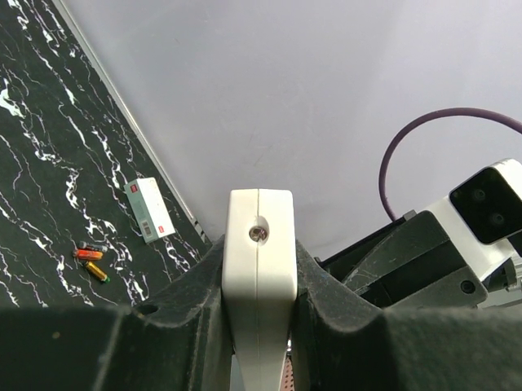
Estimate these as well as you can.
In this image, is the small white box narrower than 0.13 m? Write 1 for yes and 0 for no.
1
Along the viewing direction, how far away is the small white box in metres?
0.623 m.
Give an estimate of the overall length of the small white box. (Unit: metres)
0.114 m.
